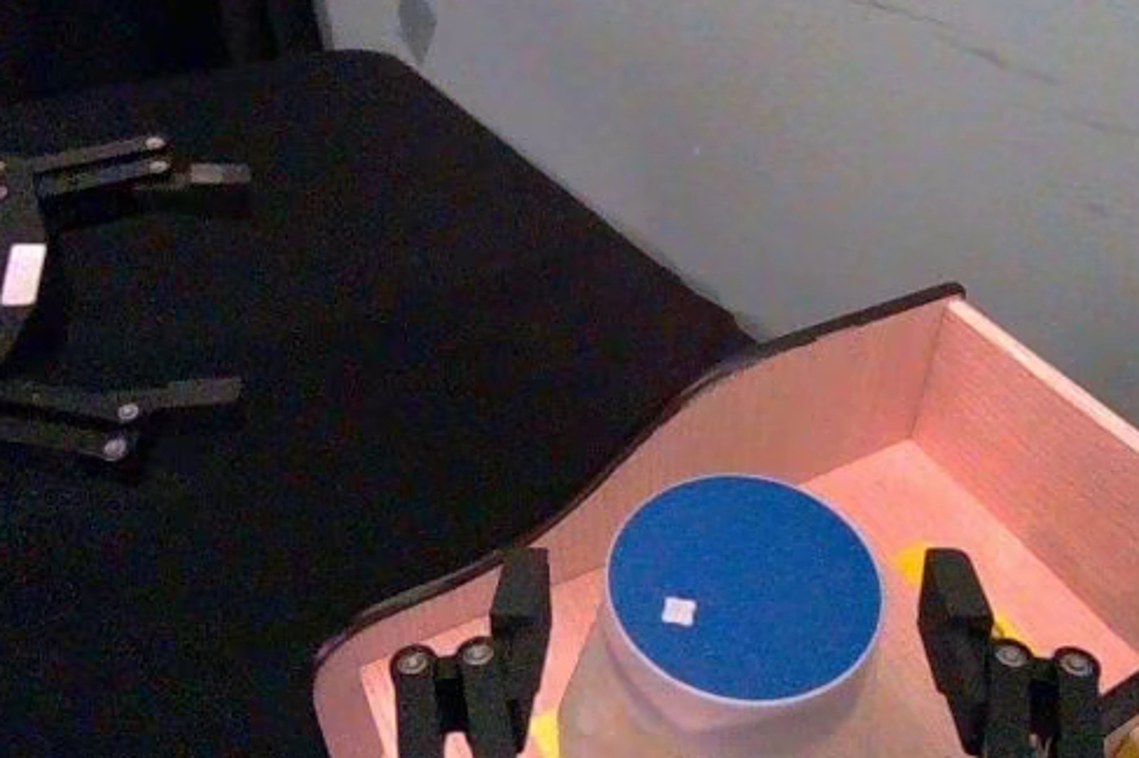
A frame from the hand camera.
For the lid near (x=742, y=583), the width is 1.7 inches.
The estimated depth of the lid near (x=742, y=583) from the camera is 5.7 inches.
